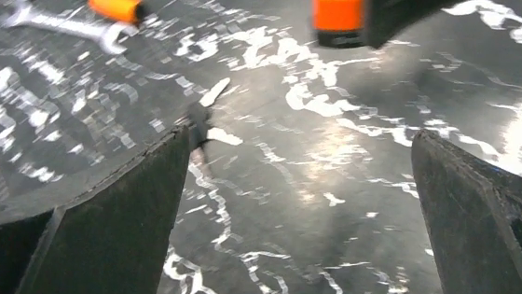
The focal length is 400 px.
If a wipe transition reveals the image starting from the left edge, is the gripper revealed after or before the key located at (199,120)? after
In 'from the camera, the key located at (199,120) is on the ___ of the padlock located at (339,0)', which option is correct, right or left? left
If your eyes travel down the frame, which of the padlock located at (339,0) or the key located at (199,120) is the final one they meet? the key
